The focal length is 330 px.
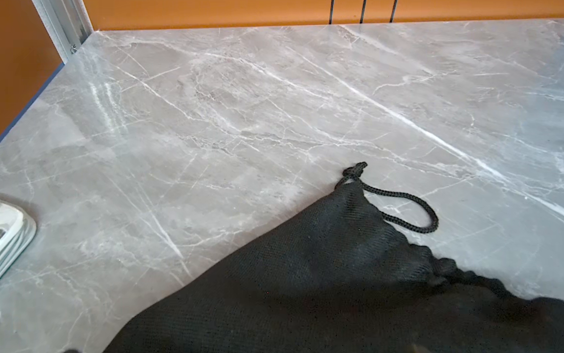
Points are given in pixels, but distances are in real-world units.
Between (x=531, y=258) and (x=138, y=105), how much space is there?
0.302 meters

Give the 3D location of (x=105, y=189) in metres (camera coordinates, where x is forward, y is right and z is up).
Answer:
(0.226, -0.128, -0.009)

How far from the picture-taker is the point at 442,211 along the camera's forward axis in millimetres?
217

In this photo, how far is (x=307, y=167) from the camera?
0.240m

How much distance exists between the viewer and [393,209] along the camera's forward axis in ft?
0.712

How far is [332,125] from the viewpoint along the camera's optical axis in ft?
0.887

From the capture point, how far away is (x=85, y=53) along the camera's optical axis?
355mm

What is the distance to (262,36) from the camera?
1.210 feet

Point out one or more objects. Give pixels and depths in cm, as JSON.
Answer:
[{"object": "black drawstring cloth bag", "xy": [293, 298], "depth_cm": 14.8}]

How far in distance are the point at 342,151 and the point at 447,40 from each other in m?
0.195

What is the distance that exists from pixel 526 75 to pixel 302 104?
0.645 feet

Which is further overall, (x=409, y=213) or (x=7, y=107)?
(x=7, y=107)

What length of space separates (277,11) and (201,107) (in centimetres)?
19.8

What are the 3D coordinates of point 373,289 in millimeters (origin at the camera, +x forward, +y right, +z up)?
(158, 41, -49)

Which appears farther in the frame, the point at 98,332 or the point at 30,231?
the point at 30,231

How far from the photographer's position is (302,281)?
6.19 inches

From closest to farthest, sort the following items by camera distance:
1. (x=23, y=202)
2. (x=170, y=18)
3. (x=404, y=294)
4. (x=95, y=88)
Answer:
1. (x=404, y=294)
2. (x=23, y=202)
3. (x=95, y=88)
4. (x=170, y=18)

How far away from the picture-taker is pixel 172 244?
0.198 meters
